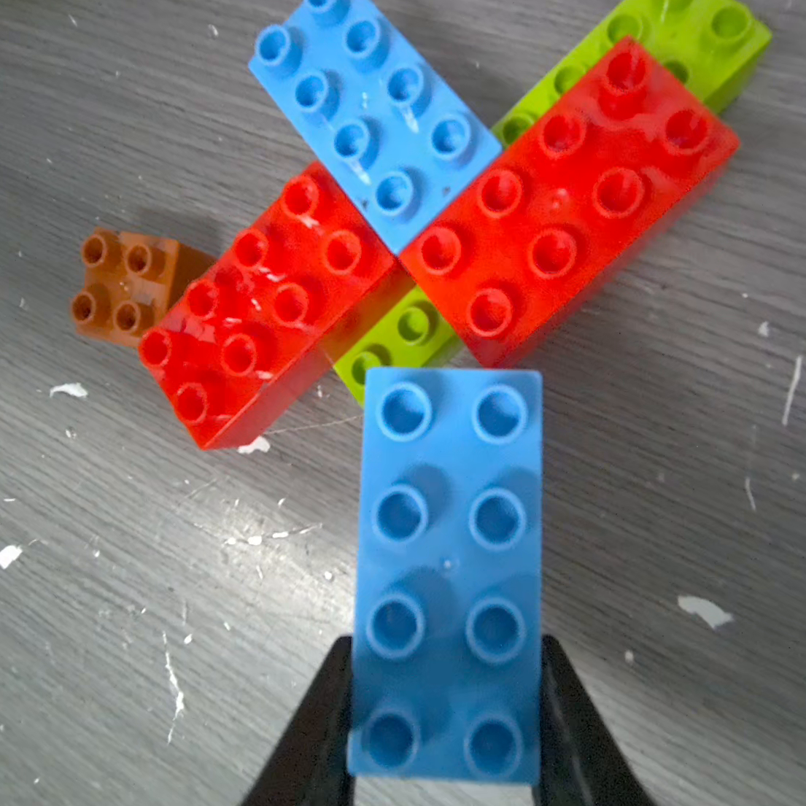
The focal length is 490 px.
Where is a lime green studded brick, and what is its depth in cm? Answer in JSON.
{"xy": [696, 31], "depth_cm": 10.8}
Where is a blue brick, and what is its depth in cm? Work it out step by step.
Position in the image: (454, 425)
Opposite edges: (357, 570), (541, 578)
Size in the image = sqrt((541 - 357)**2 + (578 - 570)**2) = 184 px
Actual size ~ 3.0 cm
Distance from the camera = focal length * actual size / size in the image = 490 * 3.0 / 184 = 8.0 cm
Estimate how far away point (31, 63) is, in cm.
18.8
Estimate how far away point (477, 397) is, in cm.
8.0
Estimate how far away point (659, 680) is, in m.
0.13
